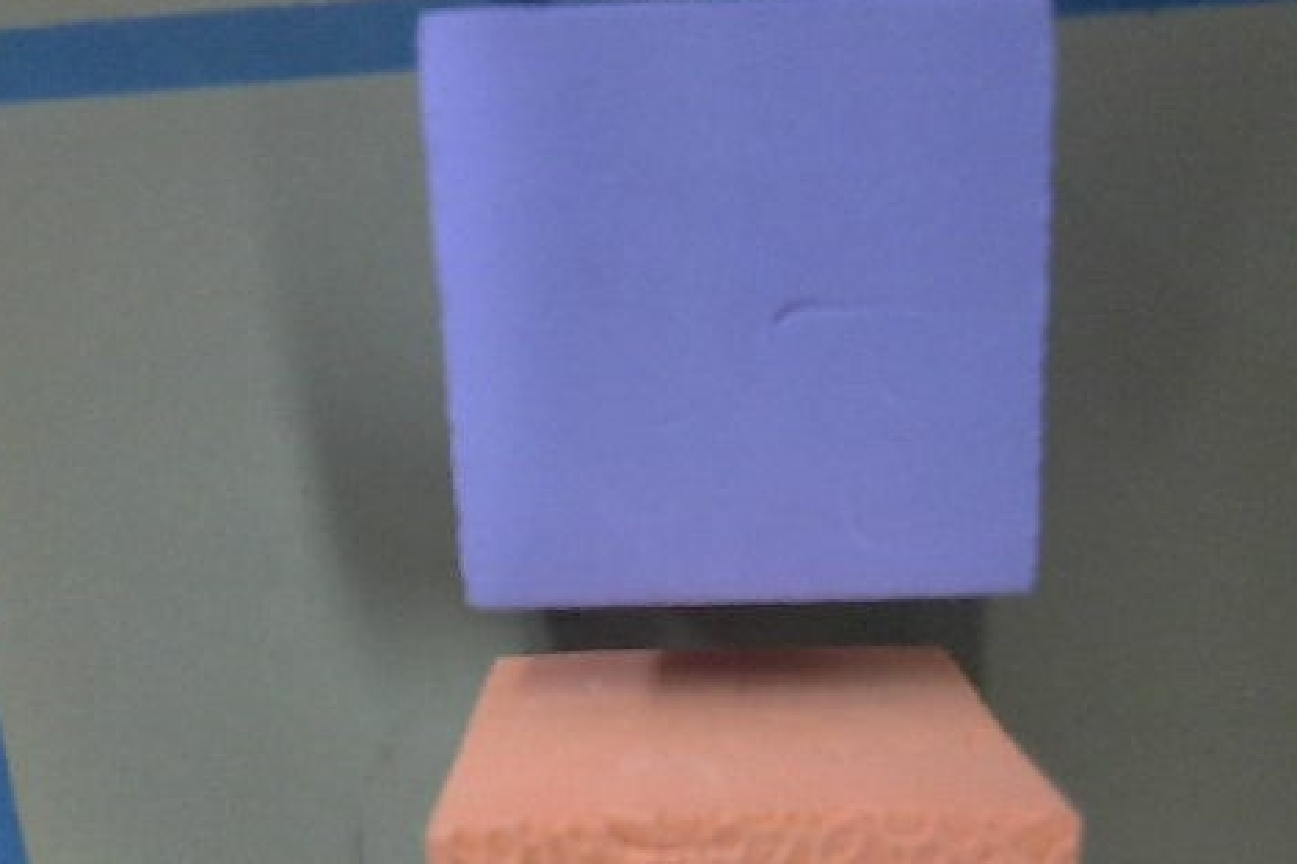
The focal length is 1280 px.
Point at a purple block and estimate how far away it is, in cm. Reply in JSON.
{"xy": [743, 224], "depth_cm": 12.0}
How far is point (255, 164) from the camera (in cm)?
18.1
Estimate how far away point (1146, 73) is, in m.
0.18
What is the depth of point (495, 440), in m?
0.12
